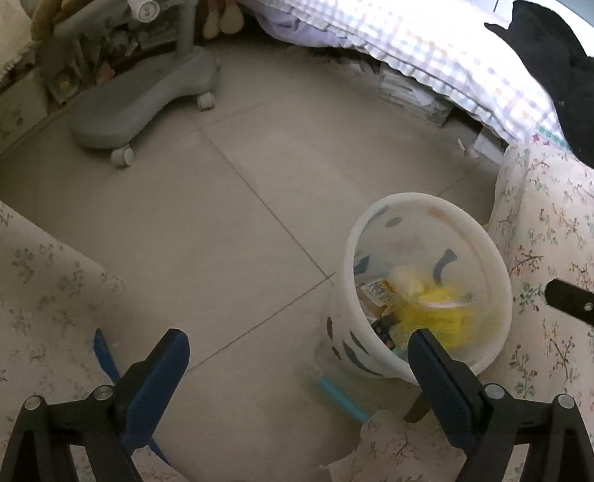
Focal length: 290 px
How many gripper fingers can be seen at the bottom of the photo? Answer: Two fingers
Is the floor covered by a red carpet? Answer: No, the floor is bare and tiled.
Please tell me whether the checked quilt at pixel 403,40 or the blue strip at pixel 341,398 is farther from the camera. Answer in a sentence. Answer: My answer is the checked quilt.
Tell me how far into the scene the spot at pixel 430,306 sits, measured from the camera. Use m. Answer in a sentence. Answer: The camera is 0.285 metres from the spot at pixel 430,306.
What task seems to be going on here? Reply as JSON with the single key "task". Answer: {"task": "putting rubbish into a bin or handling the bin"}
How far back from the lens is the white waste bin at pixel 425,217? Use m. Tell me briefly. Answer: Roughly 0.282 metres from the viewpoint.
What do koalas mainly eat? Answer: Koalas mainly eat eucalyptus leaves.
